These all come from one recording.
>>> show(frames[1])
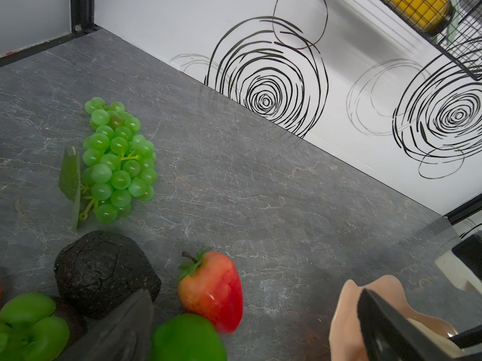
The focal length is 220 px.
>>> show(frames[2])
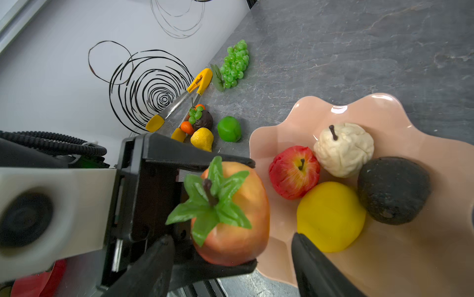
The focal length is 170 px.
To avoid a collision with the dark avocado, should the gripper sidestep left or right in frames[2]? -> Left
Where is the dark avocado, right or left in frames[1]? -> Left
